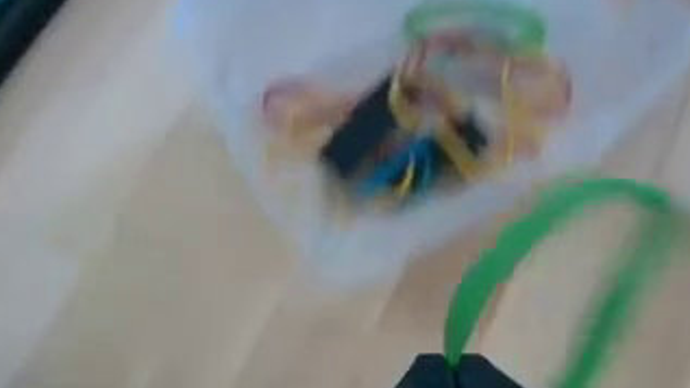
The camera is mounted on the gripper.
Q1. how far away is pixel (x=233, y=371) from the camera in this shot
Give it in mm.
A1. Approximately 319 millimetres.

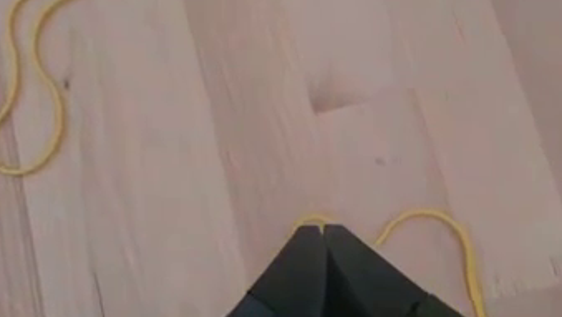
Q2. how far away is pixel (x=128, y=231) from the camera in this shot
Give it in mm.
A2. Approximately 242 millimetres.

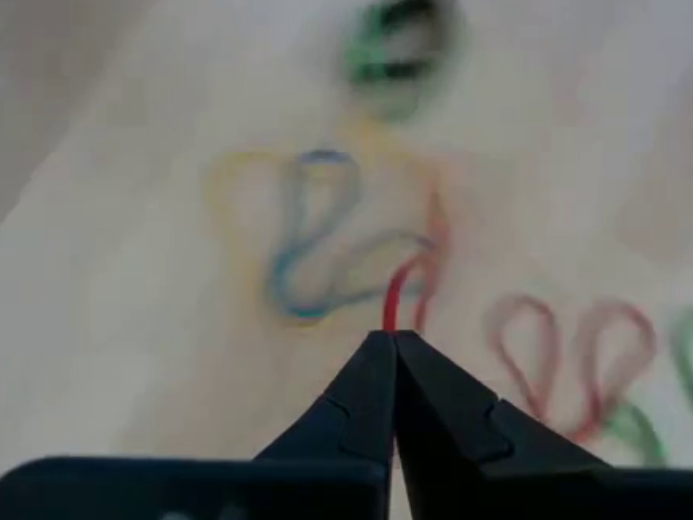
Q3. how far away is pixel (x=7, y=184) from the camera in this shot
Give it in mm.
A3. Approximately 221 millimetres.

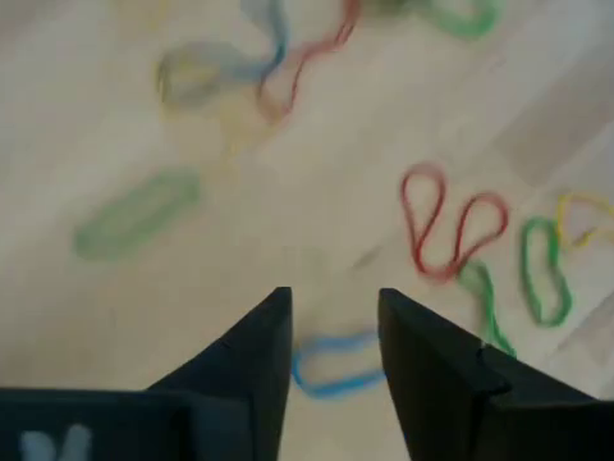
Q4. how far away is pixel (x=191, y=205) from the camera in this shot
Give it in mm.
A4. Approximately 249 millimetres.

